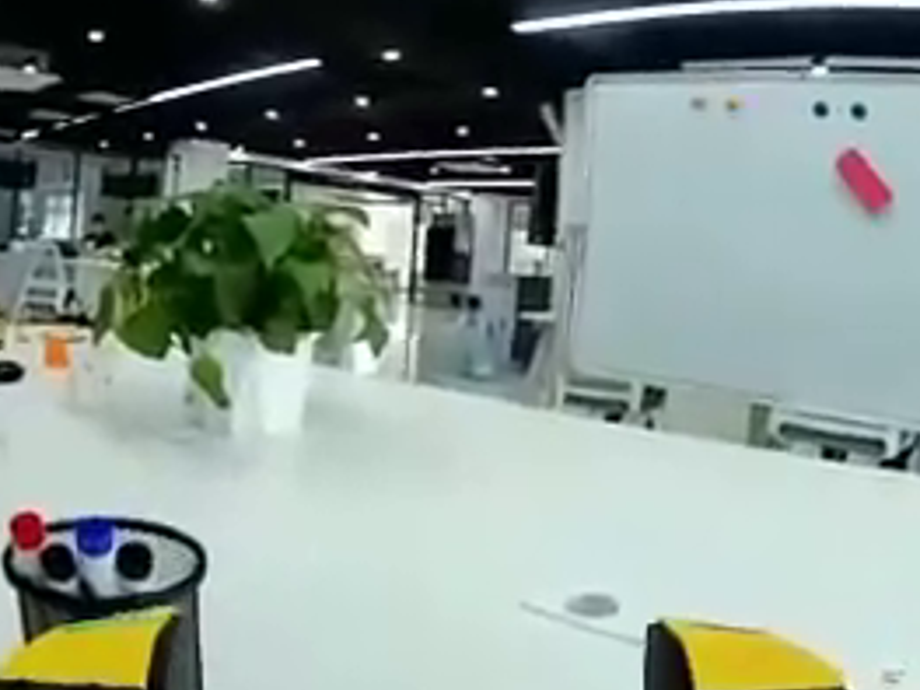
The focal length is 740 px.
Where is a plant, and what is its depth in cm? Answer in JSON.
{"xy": [225, 257], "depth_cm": 79.4}
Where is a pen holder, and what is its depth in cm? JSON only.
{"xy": [96, 590], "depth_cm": 24.4}
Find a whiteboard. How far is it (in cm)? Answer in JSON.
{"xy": [739, 274], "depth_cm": 122.3}
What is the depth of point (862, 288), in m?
1.071
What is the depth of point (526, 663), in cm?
39.2
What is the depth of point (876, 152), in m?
1.045
